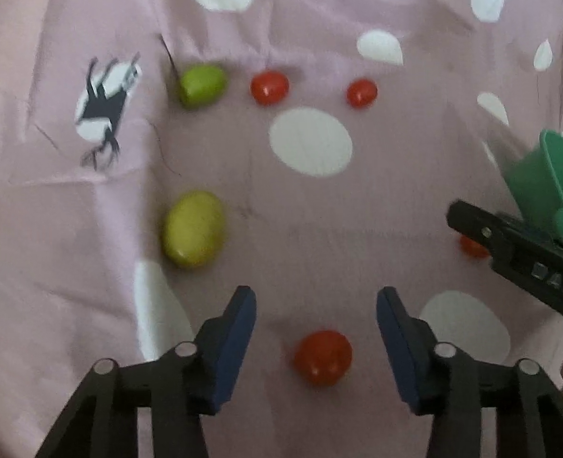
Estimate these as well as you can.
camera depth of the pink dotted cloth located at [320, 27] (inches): 10.0
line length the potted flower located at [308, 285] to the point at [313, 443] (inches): potted flower not found
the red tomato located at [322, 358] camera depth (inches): 5.2
